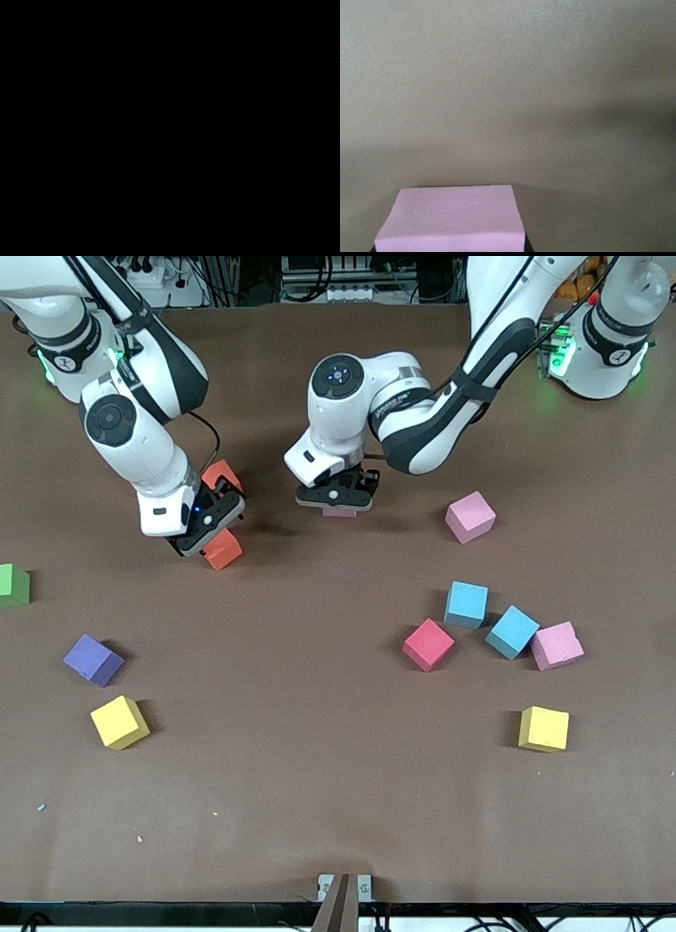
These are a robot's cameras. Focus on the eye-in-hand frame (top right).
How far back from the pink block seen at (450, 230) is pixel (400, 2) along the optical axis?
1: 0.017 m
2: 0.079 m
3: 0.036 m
3
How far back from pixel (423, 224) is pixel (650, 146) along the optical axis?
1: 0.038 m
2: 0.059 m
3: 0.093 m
2
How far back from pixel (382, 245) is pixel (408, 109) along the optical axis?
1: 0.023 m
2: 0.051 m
2
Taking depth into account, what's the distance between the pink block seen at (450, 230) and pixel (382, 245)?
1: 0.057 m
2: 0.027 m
2
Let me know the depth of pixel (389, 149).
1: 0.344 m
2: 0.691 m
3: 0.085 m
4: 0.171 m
4
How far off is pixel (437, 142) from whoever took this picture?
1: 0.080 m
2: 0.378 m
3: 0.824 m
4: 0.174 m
4
